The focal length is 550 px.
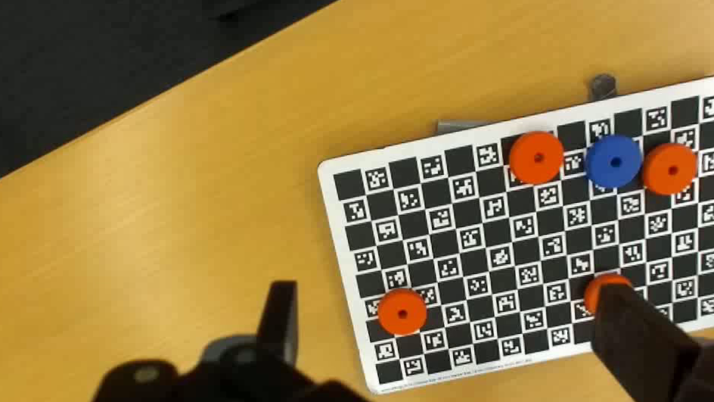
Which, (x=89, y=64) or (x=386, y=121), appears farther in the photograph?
(x=89, y=64)

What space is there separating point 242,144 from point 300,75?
0.065 meters

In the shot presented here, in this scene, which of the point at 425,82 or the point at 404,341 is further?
the point at 404,341

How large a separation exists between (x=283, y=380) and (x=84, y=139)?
357 mm

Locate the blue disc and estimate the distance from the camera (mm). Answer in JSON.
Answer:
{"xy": [602, 164], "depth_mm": 392}

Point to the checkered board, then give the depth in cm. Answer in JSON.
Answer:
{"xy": [516, 253], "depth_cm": 41.8}

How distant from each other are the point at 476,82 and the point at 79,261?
327 mm

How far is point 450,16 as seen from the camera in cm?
39.1

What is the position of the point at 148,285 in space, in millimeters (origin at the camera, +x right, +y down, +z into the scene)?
(-163, 66, 427)

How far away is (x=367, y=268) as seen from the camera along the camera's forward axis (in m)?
0.415

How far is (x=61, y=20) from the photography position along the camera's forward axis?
1.284 m

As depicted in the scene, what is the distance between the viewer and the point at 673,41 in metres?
0.401

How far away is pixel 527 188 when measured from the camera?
0.403 meters

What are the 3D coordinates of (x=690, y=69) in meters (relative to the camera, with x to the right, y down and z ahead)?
(0.238, -0.093, 0.406)

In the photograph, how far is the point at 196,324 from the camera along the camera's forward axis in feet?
1.427

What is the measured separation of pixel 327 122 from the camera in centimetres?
40.4

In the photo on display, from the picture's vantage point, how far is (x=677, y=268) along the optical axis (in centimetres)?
43.0

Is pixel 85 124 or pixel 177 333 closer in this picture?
pixel 177 333

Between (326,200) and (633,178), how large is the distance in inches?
8.49
